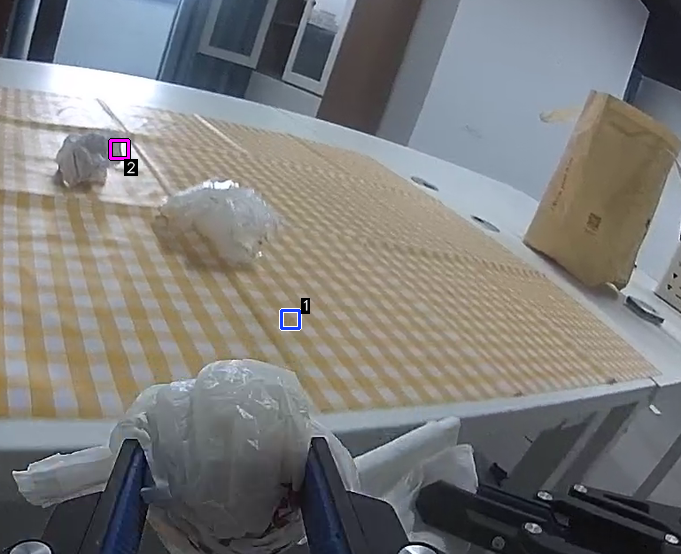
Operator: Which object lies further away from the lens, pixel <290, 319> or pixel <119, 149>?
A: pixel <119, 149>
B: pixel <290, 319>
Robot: A
